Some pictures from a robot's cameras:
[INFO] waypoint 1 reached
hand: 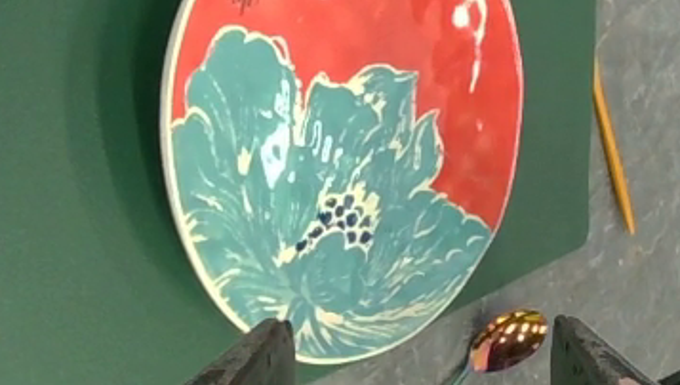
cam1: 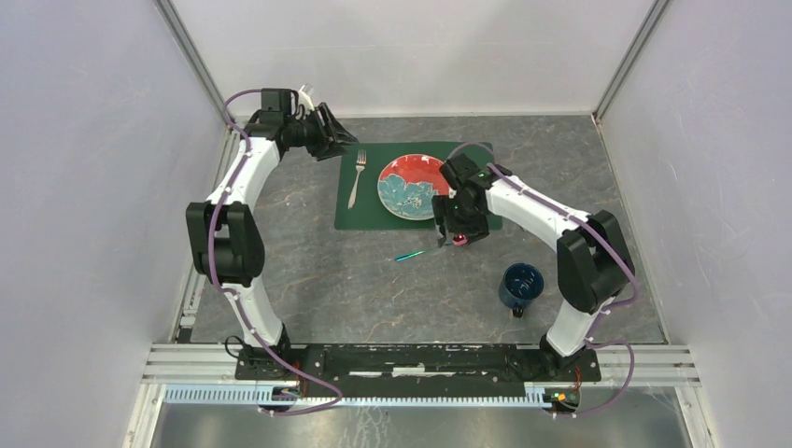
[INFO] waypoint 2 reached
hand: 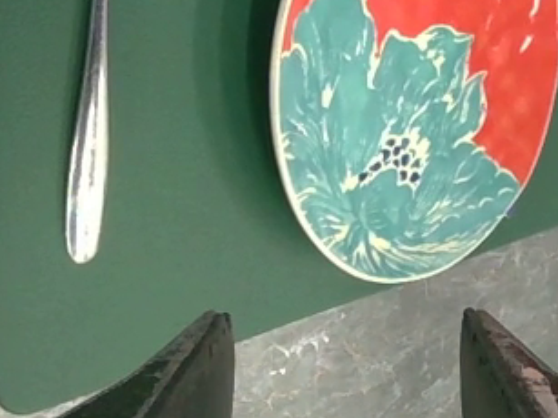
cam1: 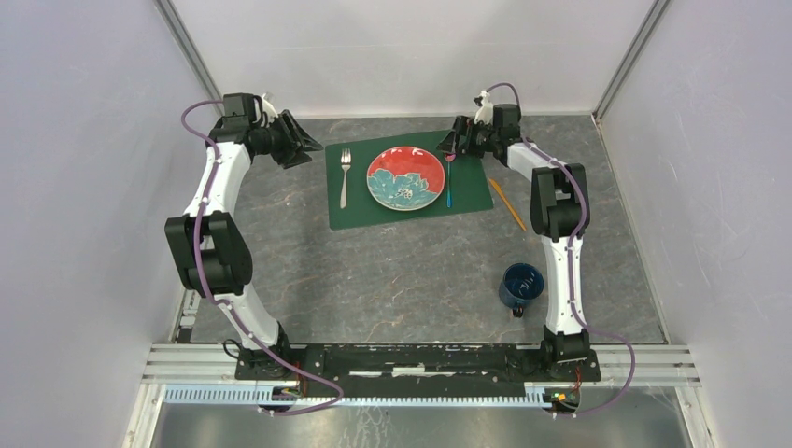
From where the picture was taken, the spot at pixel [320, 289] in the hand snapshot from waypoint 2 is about 0.41 metres away.
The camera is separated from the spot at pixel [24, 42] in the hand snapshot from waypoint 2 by 0.29 metres.
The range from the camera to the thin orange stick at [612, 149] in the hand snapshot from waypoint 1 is 0.57 metres.
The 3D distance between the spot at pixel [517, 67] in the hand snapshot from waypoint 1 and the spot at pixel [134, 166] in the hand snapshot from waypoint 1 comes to 0.21 metres.
